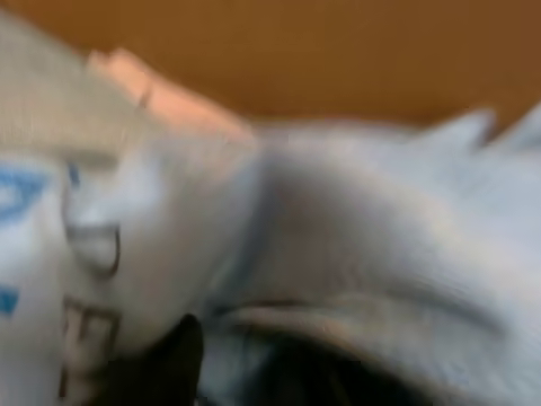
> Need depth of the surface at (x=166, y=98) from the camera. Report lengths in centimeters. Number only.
21.0
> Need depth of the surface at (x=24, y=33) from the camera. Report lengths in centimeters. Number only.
14.0
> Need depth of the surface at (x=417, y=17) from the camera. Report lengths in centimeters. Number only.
14.8
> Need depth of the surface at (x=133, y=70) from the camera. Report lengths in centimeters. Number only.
22.0
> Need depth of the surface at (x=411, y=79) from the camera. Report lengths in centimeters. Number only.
16.9
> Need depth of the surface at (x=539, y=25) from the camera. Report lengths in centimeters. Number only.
13.4
